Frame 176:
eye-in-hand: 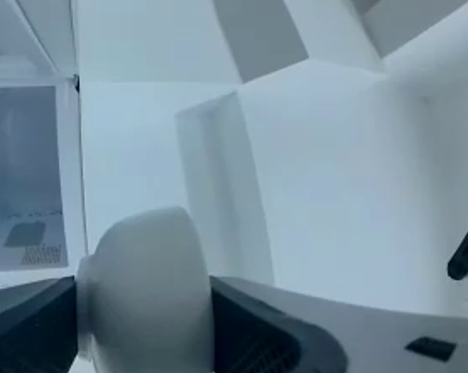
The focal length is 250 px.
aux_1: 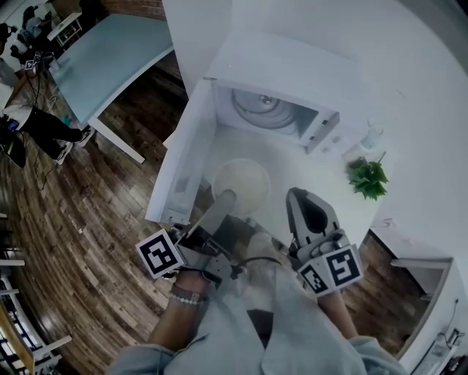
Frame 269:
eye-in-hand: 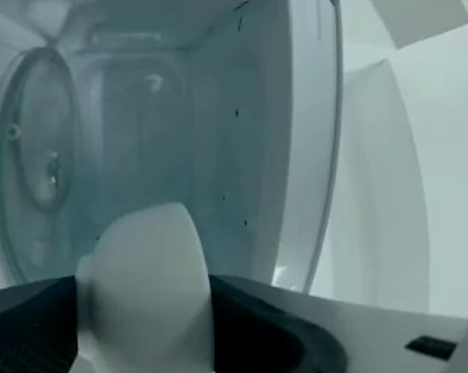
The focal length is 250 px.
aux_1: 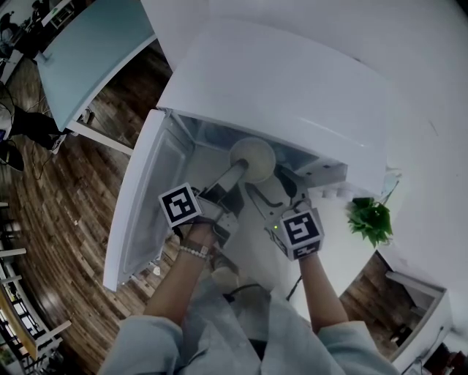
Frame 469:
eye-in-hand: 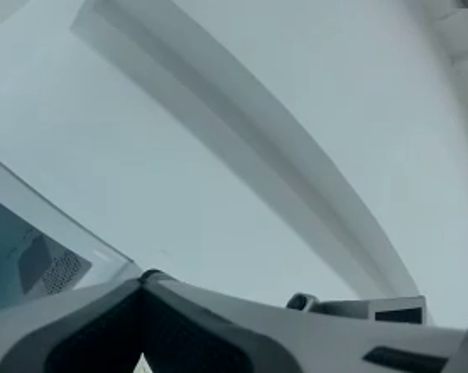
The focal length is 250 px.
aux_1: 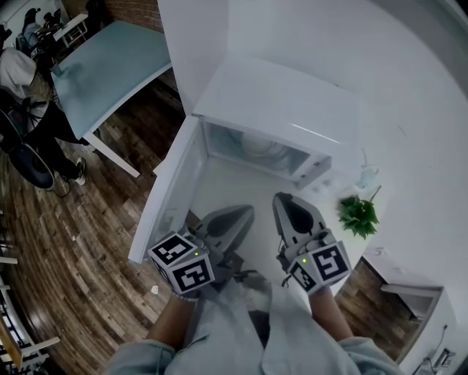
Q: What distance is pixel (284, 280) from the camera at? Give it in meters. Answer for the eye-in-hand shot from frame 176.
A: Approximately 0.720 m.
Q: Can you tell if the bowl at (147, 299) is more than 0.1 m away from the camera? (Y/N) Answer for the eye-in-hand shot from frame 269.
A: N
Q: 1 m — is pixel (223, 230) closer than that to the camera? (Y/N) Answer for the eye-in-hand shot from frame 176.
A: Y
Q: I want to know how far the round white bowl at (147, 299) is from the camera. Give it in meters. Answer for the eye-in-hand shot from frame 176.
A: I'd estimate 0.089 m.
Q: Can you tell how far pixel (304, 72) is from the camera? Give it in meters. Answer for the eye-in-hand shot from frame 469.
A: Looks like 0.657 m.
